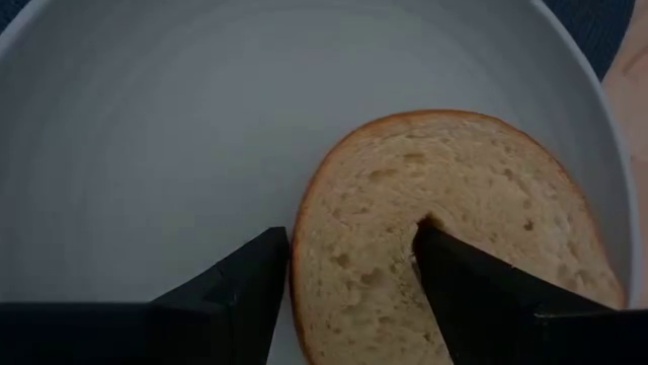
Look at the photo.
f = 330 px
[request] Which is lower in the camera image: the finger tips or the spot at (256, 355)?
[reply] In the camera image, the spot at (256, 355) appears lower than the finger tips.
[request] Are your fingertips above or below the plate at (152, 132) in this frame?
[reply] The fingertips appear below the plate at (152, 132) in the frame.
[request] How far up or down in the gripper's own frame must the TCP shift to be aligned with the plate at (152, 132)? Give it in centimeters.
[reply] The up/down offset of the plate at (152, 132) from the tool axis, in the gripper's own frame, is 3.5 cm up.
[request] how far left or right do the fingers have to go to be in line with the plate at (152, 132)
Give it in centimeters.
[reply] The side-to-side move that centers the gripper on the plate at (152, 132) is 6.8 cm left.
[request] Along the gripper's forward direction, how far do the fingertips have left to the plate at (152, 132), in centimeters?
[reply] Projected onto the approach axis, the distance from the fingertips to the plate at (152, 132) comes to 1.1 cm.
